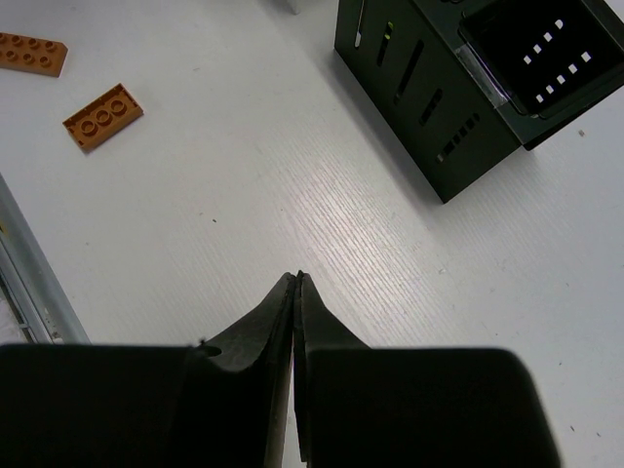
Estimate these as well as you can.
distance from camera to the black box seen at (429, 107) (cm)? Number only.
28.5
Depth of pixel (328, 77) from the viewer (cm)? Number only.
36.9
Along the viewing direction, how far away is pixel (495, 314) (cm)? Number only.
33.1
